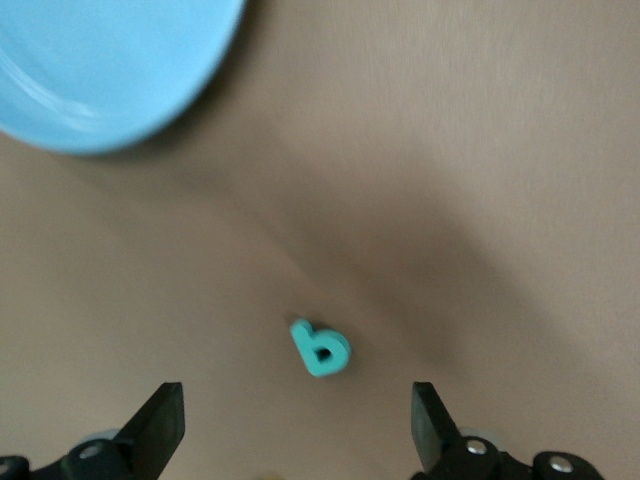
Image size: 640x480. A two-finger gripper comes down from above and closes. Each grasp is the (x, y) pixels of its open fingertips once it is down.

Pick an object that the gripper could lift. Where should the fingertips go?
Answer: [[285, 354], [361, 327]]

